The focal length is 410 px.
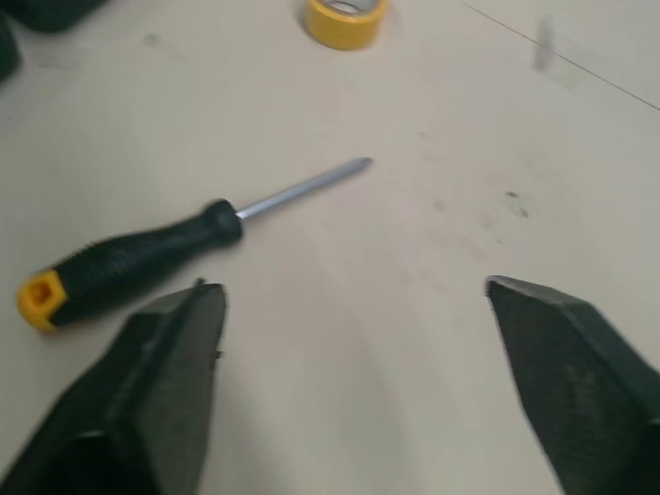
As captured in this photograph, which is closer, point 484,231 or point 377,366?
point 377,366

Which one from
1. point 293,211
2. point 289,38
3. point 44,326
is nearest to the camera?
point 44,326

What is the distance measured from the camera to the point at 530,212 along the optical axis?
0.19 meters

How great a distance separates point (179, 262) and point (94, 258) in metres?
0.03

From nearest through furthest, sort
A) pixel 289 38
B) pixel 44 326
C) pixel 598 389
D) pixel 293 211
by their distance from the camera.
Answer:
pixel 598 389 < pixel 44 326 < pixel 293 211 < pixel 289 38

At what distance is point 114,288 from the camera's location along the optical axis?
14.3cm

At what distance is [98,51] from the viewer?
0.19m

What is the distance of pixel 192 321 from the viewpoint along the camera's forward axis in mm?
75

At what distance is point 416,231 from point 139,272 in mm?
113

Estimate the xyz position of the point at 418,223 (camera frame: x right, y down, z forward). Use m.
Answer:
(0.039, -0.012, 0.181)

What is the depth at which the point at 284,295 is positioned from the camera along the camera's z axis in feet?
0.52

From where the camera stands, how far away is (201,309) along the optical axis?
0.08 m

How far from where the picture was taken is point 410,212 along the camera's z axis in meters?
0.18

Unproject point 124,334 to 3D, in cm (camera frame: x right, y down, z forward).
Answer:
(-3.4, 1.4, 6.6)

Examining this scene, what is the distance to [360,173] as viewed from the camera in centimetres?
18.6

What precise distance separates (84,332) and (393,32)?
214 mm

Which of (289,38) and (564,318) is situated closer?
(564,318)

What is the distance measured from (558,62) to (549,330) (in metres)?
0.23

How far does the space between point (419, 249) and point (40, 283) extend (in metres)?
0.14

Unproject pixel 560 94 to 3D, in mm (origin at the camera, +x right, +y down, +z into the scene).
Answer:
(131, -88, 227)

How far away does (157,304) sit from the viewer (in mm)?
76

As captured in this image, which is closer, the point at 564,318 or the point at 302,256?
the point at 564,318
